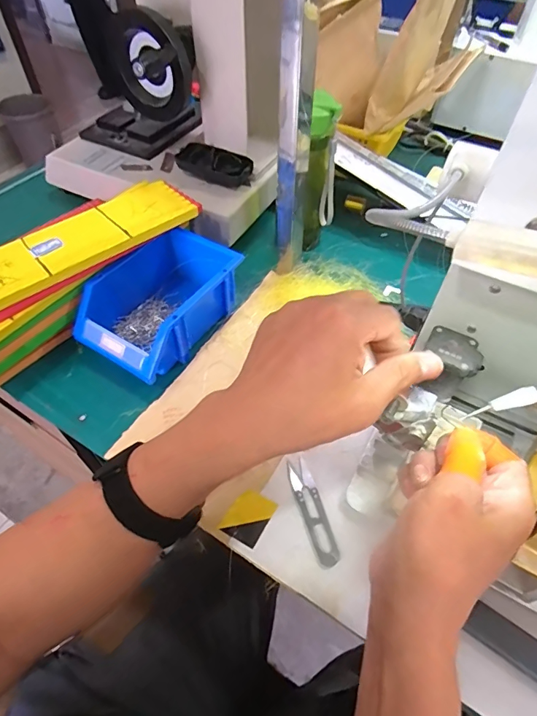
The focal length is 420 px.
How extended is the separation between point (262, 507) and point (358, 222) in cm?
47.8

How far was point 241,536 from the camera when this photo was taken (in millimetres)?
389

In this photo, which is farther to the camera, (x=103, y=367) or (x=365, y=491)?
(x=103, y=367)

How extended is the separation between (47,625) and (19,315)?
0.305m

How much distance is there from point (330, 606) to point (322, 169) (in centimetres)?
49.3

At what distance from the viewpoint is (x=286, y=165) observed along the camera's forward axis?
1.489 ft

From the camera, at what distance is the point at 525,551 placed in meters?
0.260

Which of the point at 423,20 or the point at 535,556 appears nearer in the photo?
the point at 535,556

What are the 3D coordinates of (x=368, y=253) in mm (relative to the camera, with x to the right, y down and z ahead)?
(150, -156, 634)

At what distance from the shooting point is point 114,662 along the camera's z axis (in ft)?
1.525

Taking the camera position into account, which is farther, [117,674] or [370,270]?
[370,270]

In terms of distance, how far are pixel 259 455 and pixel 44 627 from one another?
18.4cm

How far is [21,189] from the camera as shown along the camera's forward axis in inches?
31.25

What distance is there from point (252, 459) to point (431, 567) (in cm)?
11.1

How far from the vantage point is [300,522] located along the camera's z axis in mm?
394

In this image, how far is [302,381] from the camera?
24.4 centimetres

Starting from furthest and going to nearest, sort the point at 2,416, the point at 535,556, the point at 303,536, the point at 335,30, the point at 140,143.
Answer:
1. the point at 2,416
2. the point at 140,143
3. the point at 335,30
4. the point at 303,536
5. the point at 535,556

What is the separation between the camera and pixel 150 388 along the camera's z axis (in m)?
0.489

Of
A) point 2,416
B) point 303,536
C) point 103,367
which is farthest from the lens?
point 2,416

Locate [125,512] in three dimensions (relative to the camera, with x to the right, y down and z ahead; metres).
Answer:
(-0.090, 0.097, 0.267)

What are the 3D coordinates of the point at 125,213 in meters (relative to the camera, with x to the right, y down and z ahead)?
(-0.176, -0.177, 0.521)

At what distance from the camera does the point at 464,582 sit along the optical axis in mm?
224

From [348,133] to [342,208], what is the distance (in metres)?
0.116
